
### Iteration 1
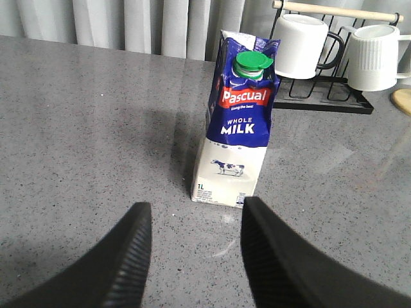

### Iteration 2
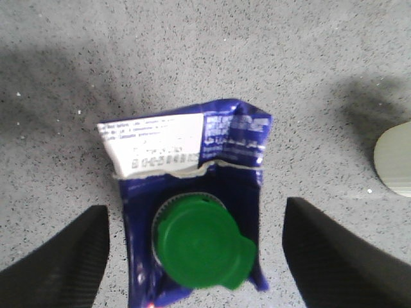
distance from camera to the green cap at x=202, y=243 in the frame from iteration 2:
11.3 centimeters.
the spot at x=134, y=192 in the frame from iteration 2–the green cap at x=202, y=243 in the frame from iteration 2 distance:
3.2 centimeters.
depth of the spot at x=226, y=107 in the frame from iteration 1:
30.3 centimeters.
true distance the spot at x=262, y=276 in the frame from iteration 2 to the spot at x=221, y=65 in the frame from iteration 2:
26.5 centimeters.
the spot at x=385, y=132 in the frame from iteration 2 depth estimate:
34.1 centimeters.
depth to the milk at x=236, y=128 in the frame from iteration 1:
32.3 centimeters.
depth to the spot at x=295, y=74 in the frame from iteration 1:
55.8 centimeters.
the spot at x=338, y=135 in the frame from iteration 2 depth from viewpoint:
35.1 centimeters.
